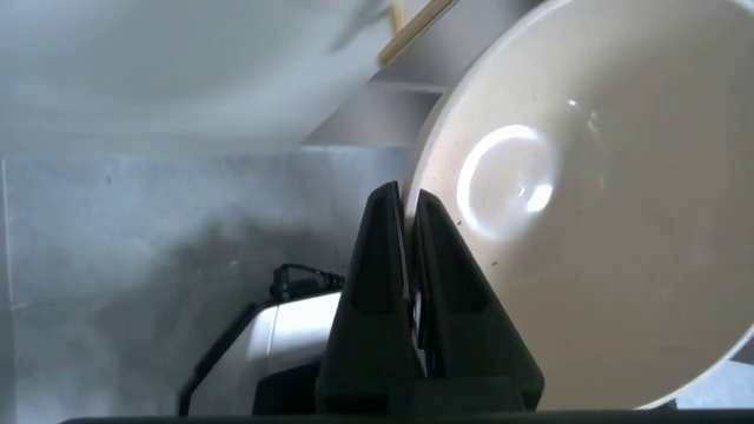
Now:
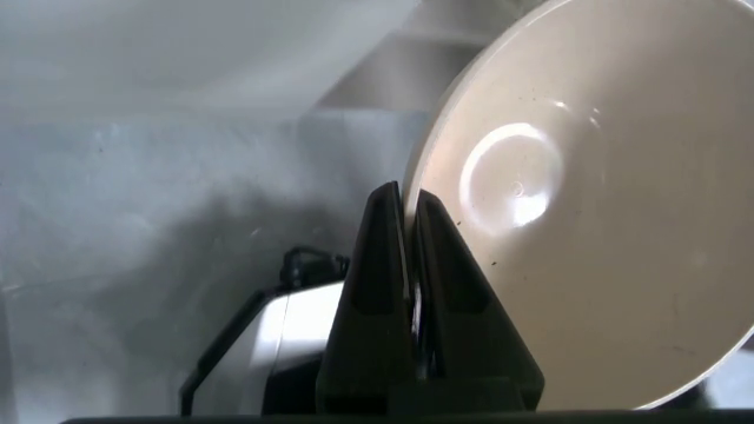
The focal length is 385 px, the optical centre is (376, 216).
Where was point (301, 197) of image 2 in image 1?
[288, 223]
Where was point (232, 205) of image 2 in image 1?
[226, 230]
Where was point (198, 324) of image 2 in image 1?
[191, 341]
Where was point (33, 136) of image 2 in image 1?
[49, 167]
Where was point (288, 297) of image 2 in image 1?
[277, 307]
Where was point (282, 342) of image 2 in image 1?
[272, 347]
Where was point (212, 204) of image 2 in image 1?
[207, 229]
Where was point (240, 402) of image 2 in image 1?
[233, 404]
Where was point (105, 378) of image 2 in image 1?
[101, 393]
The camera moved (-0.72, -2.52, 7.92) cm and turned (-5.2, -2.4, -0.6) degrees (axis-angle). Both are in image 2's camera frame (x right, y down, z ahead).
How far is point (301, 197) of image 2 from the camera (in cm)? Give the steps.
Same point in image 1: (288, 223)
Lens distortion: small
Without the rotation = (288, 223) rotated by (5.2, 2.4, 0.6) degrees = (305, 187)
Shift in y = 187 - 197 = -10 px
Pixels from centre = 187 - 216 = -29 px
Depth = (focal length × move down - pixels from centre × move ahead) / shift = (385 × (-2.52) - (-29) × 7.92) / (-10) = (-970.2 - (-229.68)) / (-10) = -740.52 / (-10) = 74.1 cm
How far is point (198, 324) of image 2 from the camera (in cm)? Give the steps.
Same point in image 1: (191, 341)
Lens distortion: small
Without the rotation = (191, 341) rotated by (5.2, 2.4, 0.6) degrees = (214, 300)
Shift in y = 300 - 324 = -24 px
Pixels from centre = 300 - 216 = 84 px
Depth = (focal length × move down - pixels from centre × move ahead) / shift = (385 × (-2.52) - 84 × 7.92) / (-24) = (-970.2 - 665.28) / (-24) = -1635.48 / (-24) = 68.1 cm
